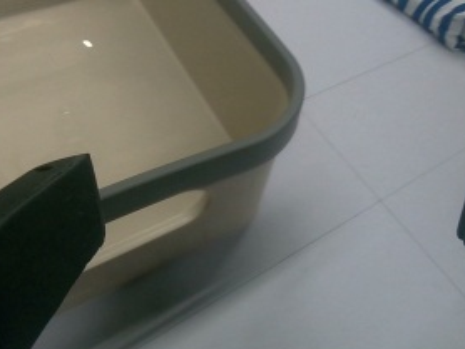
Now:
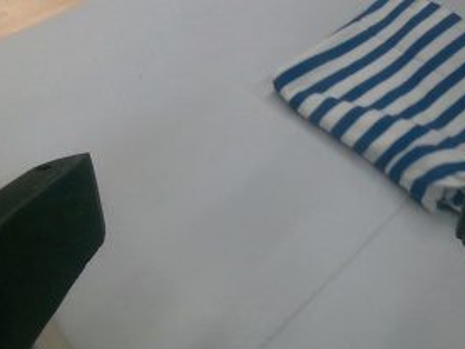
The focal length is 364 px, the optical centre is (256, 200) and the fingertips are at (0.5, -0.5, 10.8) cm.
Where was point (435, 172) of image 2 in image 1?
[459, 8]
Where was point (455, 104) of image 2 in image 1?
out of view
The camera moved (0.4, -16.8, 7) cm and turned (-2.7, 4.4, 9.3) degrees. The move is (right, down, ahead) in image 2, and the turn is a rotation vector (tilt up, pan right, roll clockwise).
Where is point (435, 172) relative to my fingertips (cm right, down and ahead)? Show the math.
Match in image 1: (459, 8)
Lens distortion: small
Without the rotation = (459, 8) rotated by (2.7, -4.4, -9.3) degrees = (395, -35)
Disparity in y = -35 - 172 = -207 px
Pixels from centre = -35 - 200 = -235 px
Depth = (focal length · move down - pixels from centre · move ahead) / disparity = (364 · (-16.8) - (-235) · 7) / (-207) = (-6115.2 - (-1645)) / (-207) = -4470.2 / (-207) = 21.6 cm
Right of the camera = (x - centre x) · depth / focal length = (435 - 256) · 21.6 / 364 = 10.6 cm
Down from the camera = (y - centre y) · depth / focal length = (172 - 200) · 21.6 / 364 = -1.7 cm
From the fingertips = (right, down, depth) - fingertips = (10.6, -1.7, 21.6) - (0.5, -0.5, 10.8) = (10.1, -1.2, 10.8) cm
Would the fingertips close on that exact spot? no
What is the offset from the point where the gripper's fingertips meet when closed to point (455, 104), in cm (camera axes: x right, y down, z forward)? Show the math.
Match in image 1: out of view, so can't triangulate
Depth by eye ≈ 25.8 cm
Right of the camera ≈ 14.3 cm
Down from the camera ≈ -6.9 cm
From the fingertips = (right, down, depth) - fingertips = (14.3, -6.9, 25.8) - (0.5, -0.5, 10.8) = (13.8, -6.4, 15.0) cm
Would the fingertips close on that exact spot? no
